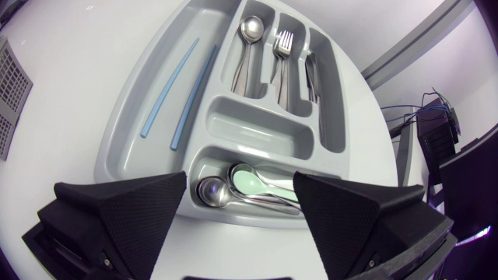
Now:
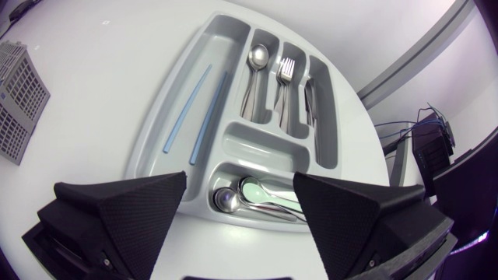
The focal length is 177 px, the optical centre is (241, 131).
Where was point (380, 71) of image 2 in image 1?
[384, 52]
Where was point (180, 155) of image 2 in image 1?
[160, 140]
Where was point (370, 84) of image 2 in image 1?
[373, 64]
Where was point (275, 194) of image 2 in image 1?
[273, 184]
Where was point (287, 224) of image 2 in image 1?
[287, 219]
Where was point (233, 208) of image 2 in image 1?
[221, 202]
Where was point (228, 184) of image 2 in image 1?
[216, 173]
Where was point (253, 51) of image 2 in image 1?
[246, 23]
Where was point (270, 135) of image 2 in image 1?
[266, 112]
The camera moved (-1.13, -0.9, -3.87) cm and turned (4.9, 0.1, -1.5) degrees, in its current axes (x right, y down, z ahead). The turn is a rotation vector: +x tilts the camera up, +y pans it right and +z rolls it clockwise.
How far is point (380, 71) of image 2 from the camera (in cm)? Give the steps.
In image 1: (384, 52)
Lens distortion: too large to triangulate
Depth ≈ 60.0 cm
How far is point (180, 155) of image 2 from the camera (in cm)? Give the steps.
In image 1: (160, 140)
Lens distortion: too large to triangulate
Depth ≈ 21.7 cm
